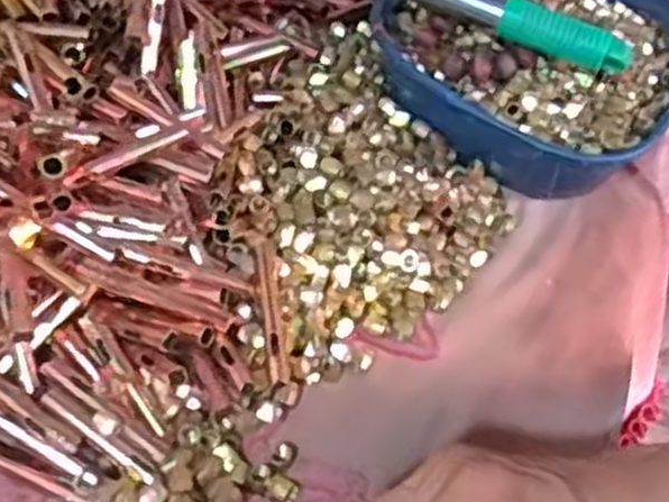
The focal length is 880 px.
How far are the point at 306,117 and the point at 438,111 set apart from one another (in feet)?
0.29

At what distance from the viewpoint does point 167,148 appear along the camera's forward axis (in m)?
0.53

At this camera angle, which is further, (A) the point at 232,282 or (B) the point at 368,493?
(A) the point at 232,282

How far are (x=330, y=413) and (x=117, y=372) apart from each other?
0.381 ft

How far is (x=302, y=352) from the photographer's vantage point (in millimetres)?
520

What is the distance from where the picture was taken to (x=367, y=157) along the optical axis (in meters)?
0.57

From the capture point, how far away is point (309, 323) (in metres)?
0.52

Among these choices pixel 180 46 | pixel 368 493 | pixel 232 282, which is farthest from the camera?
pixel 180 46

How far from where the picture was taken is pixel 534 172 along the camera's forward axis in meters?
0.58

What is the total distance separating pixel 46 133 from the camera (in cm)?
50.5

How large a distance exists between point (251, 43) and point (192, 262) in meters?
0.19

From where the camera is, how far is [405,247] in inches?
21.58

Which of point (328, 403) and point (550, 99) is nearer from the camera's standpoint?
point (328, 403)

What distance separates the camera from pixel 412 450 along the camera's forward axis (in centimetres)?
47.7

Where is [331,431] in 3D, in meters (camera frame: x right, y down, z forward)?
(0.000, 0.099, 0.489)

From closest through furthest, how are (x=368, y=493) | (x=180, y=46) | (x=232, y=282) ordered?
(x=368, y=493) < (x=232, y=282) < (x=180, y=46)

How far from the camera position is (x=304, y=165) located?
0.57m

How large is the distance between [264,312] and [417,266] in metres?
0.10

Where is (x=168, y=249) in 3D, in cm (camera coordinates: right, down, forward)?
(-9.0, -0.1, 49.9)

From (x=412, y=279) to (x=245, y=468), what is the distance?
0.15 meters

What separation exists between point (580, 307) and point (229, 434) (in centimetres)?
22.9

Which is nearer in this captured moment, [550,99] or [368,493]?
[368,493]

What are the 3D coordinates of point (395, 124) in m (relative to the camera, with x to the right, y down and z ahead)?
(0.042, -0.086, 0.591)
